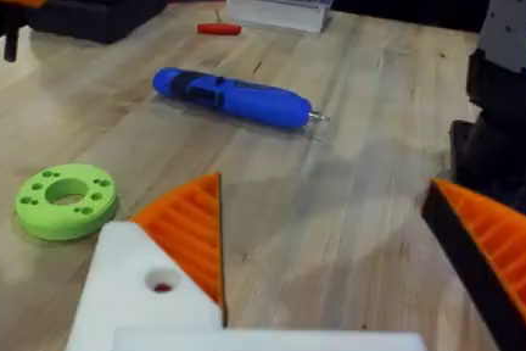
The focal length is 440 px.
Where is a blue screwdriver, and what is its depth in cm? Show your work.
Pixel: (273, 106)
Endpoints: (155, 77), (328, 120)
Size in pixels = √((328 - 155)² + (120 - 77)²) = 178 px
Physical size ≈ 22.8 cm
Distance = focal length · physical size / size in pixels = 440 · 22.8 / 178 = 56.4 cm
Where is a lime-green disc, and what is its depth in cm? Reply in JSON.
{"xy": [67, 198], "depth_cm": 42.1}
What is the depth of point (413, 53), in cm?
75.7
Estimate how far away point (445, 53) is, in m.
0.763
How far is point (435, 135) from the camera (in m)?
0.547
